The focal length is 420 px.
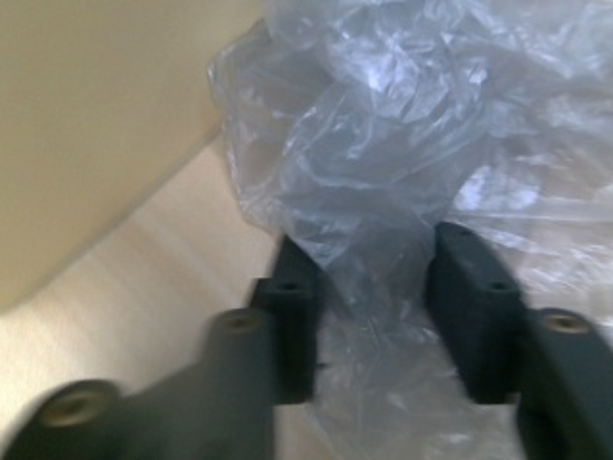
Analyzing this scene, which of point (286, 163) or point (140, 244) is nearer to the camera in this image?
point (286, 163)

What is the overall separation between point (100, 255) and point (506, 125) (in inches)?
4.67

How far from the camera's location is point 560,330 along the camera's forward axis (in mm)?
64

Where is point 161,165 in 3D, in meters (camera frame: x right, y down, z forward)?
(-0.035, -0.016, 0.104)

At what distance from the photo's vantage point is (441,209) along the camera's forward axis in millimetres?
93

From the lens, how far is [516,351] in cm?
6.9

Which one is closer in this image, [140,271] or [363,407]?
[363,407]

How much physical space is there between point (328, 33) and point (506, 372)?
0.105 metres

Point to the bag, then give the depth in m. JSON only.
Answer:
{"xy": [364, 202], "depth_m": 0.094}

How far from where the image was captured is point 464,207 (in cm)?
9.3

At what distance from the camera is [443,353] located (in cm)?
8.2

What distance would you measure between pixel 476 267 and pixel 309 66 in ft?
0.247

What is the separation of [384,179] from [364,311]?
3.1 centimetres

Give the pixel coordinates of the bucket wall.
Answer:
(56, 123)

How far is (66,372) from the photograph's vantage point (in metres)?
0.119

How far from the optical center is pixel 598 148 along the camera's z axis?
0.336 ft

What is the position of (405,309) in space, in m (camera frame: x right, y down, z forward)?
(0.021, 0.017, 0.089)

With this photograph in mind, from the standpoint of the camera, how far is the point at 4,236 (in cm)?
10.9

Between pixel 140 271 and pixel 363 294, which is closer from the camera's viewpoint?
pixel 363 294
